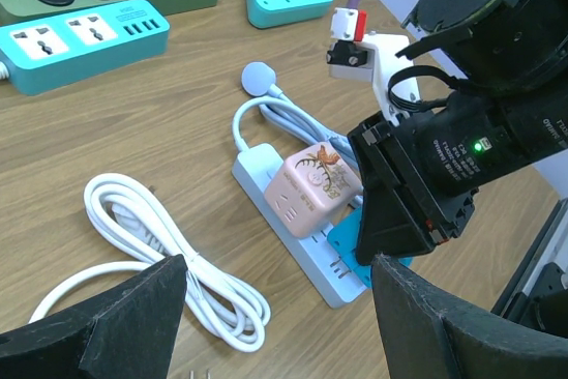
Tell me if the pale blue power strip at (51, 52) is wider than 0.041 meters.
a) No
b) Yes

b)

